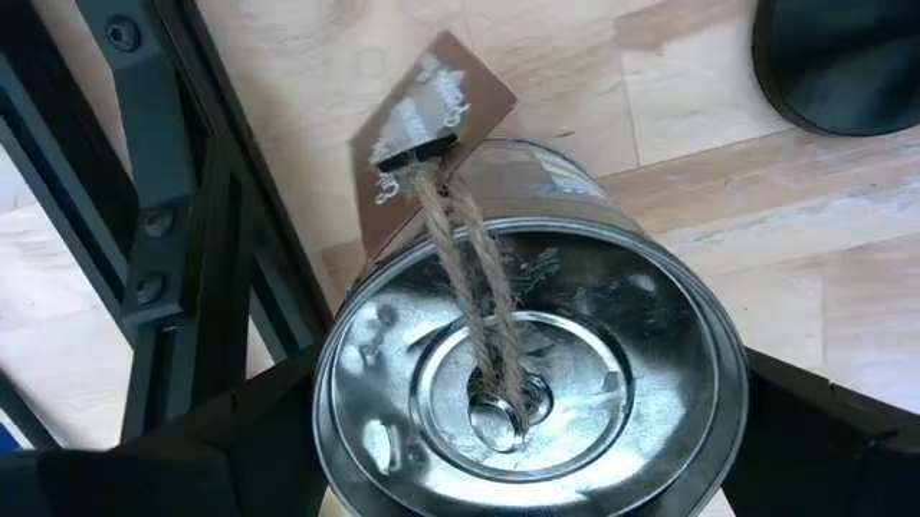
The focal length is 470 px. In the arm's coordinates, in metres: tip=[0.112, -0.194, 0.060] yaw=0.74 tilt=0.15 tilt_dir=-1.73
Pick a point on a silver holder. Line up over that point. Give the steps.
Silver holder: at (531, 381)
Where the gripper would land: (506, 344)
Gap right in the picture ~ 0.004 m
Gap up in the picture ~ 0.012 m (as if seen from straight overhead; perspective puts the point's pixel below the landing spot)
Picture right, in the arm's axes = (cos(yaw), sin(yaw)) = (cos(0.74), sin(0.74)) = (0.738, 0.674)
Picture up, in the arm's axes = (-sin(yaw), cos(yaw)) = (-0.674, 0.738)
Move = gap right * picture right + gap up * picture up = 0.004 * (0.738, 0.674) + 0.012 * (-0.674, 0.738) = (-0.005, 0.012) m
Target = tip + move = (0.112, -0.194) + (-0.005, 0.012) = (0.107, -0.182) m
Distance to move = sqrt((-0.005)**2 + 0.012**2) = 0.013 m
Lined up already (within 0.02 m)? 0.013 < 0.02, so yes
